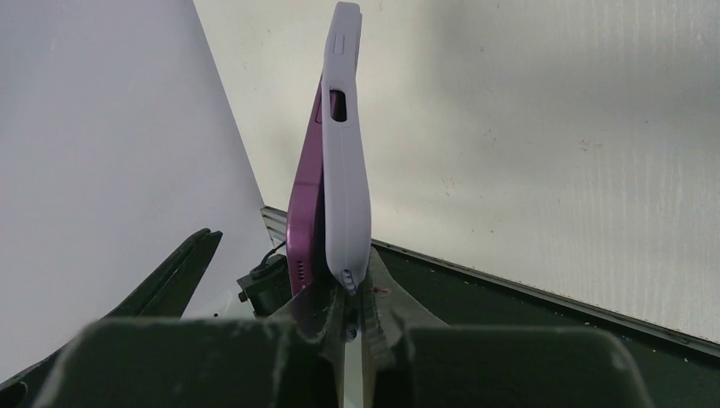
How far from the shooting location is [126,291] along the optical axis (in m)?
0.71

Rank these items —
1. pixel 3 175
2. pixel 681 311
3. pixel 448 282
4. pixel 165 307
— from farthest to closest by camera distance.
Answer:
1. pixel 3 175
2. pixel 448 282
3. pixel 681 311
4. pixel 165 307

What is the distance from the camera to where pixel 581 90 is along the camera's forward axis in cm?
19.5

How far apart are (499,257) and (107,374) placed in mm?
292

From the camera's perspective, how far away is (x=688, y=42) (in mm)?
155

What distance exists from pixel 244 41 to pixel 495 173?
1.499 ft

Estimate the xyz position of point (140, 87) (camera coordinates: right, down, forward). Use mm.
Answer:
(-410, -223, 676)

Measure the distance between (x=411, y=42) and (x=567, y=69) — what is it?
12.2 cm

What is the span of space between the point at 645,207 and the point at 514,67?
0.11m

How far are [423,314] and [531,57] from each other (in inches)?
7.57

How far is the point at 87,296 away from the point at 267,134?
45.5 centimetres

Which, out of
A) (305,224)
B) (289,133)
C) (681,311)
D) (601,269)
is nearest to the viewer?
(305,224)

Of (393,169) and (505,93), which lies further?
(393,169)

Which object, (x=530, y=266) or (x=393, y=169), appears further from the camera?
(x=393, y=169)

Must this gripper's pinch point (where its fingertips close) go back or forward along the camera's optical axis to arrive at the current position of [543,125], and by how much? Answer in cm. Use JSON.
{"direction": "forward", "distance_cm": 7.0}

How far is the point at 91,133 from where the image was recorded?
2.118 feet

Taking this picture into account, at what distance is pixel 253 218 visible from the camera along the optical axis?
827mm

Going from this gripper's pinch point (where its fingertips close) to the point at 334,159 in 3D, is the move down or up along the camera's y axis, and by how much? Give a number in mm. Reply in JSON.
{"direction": "up", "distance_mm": 31}

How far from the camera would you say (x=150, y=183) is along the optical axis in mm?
705

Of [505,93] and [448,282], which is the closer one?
[505,93]

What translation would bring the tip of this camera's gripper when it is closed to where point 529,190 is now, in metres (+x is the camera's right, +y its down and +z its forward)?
(0.115, -0.029, 0.096)

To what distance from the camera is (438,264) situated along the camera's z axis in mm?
358

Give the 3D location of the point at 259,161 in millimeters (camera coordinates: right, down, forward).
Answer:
(-196, -88, 709)

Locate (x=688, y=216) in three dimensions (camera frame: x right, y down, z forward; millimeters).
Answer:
(160, 4, 177)

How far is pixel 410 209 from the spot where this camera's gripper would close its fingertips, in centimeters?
22.0

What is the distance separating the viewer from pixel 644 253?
200 mm

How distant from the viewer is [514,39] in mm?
214
